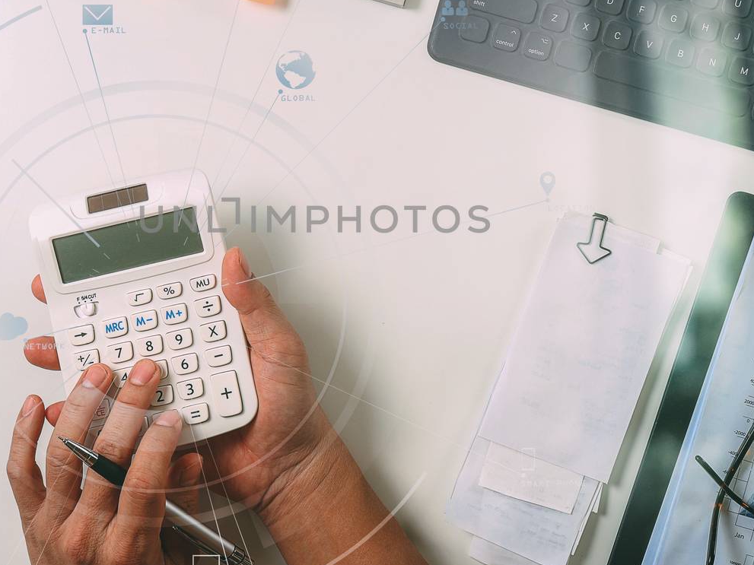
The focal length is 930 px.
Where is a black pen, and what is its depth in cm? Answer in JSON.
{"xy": [171, 509], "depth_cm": 52.8}
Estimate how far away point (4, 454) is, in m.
0.559
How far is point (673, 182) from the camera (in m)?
0.567
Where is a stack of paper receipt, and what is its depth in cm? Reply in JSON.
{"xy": [564, 400], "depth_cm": 55.4}
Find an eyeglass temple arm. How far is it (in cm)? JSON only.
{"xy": [744, 451], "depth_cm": 54.9}
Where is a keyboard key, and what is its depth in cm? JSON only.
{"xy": [671, 84], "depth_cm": 56.0}
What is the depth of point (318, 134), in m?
0.569
